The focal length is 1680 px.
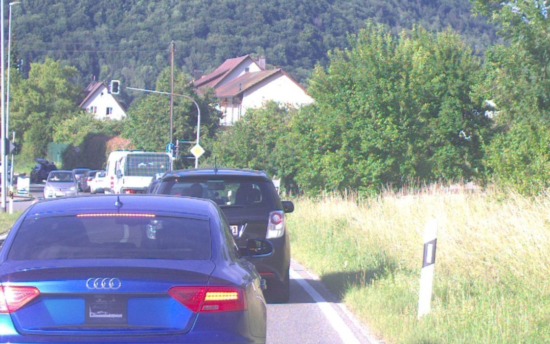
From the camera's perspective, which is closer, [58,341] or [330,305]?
[58,341]

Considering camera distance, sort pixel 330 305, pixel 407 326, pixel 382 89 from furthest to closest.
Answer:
pixel 382 89
pixel 330 305
pixel 407 326

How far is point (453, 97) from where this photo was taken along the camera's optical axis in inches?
2795

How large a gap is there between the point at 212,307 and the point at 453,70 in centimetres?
6171

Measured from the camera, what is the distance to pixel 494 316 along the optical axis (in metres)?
15.0

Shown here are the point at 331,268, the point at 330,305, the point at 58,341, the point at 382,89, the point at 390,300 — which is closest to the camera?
the point at 58,341

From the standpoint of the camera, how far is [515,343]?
1254 cm

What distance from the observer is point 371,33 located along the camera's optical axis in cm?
5891

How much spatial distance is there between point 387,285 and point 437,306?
3774mm

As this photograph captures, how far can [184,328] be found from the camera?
9.11 metres

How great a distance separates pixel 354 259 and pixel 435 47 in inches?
1268

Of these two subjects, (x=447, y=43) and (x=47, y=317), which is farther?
(x=447, y=43)

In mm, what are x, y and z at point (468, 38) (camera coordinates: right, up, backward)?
(8190, 5622, -71207)

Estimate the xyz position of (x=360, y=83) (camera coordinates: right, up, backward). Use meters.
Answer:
(2.98, 3.04, -58.41)

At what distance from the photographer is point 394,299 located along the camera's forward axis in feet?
59.1

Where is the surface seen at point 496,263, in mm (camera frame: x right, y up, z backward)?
(2704, -1111, -20405)

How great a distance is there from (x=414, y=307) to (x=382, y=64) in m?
41.1

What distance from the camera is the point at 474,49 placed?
70.7m

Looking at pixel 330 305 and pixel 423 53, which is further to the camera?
pixel 423 53

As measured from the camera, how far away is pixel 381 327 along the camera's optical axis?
1678cm

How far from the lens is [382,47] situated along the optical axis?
57872 mm

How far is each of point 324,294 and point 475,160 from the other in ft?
160

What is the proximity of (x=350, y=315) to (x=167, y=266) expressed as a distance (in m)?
9.36
